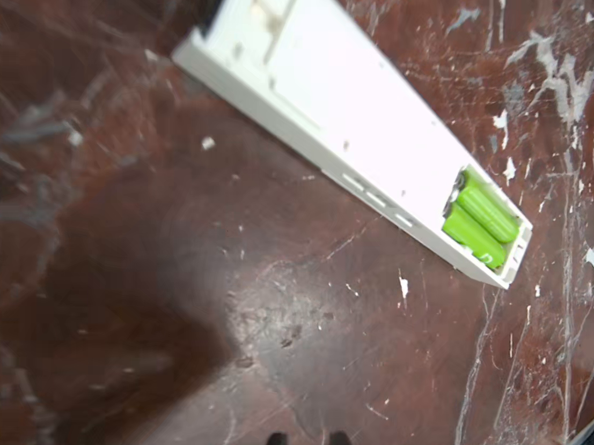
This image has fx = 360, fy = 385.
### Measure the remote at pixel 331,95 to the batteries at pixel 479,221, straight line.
about 8.0cm

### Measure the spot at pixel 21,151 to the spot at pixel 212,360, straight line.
about 7.0cm

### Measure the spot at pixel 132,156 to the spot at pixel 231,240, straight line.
about 3.4cm

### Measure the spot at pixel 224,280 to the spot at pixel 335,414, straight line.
about 7.4cm

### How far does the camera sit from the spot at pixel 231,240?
about 10.9cm

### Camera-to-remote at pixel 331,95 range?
about 9.3cm

